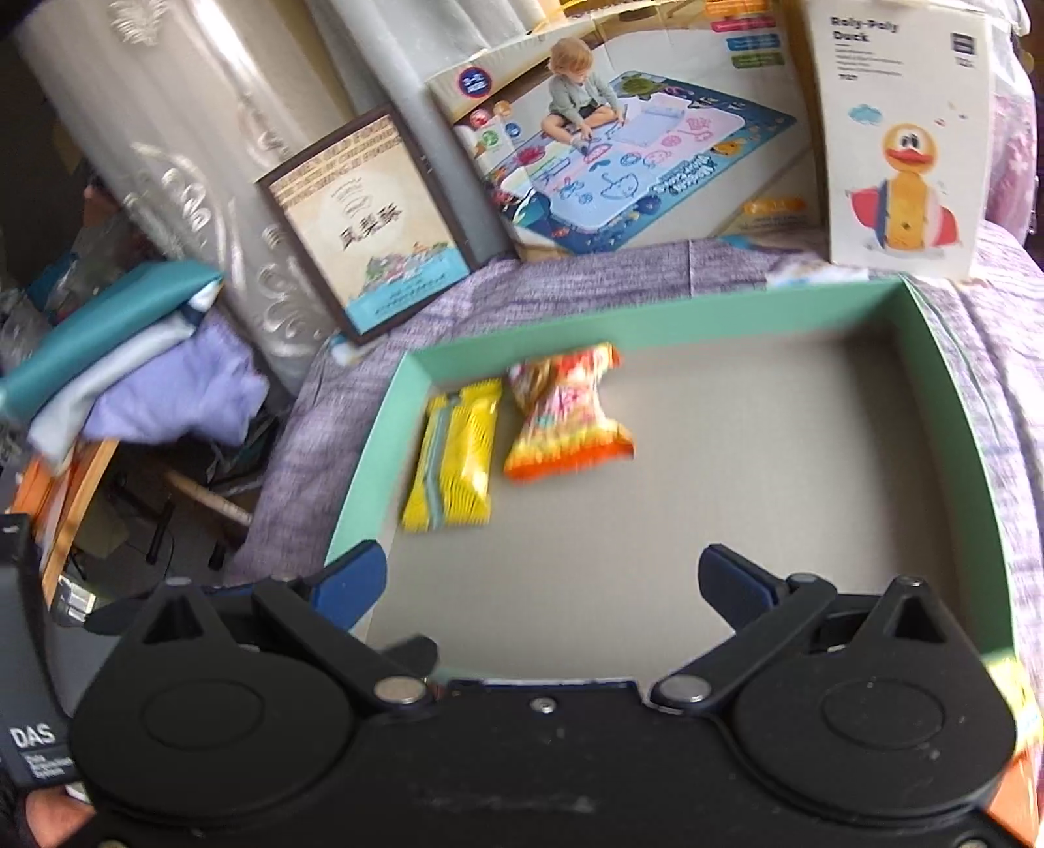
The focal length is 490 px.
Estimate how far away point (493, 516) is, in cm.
32.4
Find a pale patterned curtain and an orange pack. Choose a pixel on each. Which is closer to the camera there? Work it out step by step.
Pale patterned curtain: pixel (164, 164), depth: about 33.4 cm
Orange pack: pixel (565, 418), depth: about 29.8 cm
Comparison: 29.8 < 33.4
Closer to the camera: orange pack
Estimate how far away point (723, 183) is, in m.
0.373
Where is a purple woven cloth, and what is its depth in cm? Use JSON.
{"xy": [462, 312], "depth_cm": 48.7}
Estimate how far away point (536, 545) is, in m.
0.298
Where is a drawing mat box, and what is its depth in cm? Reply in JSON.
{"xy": [620, 157], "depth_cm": 37.7}
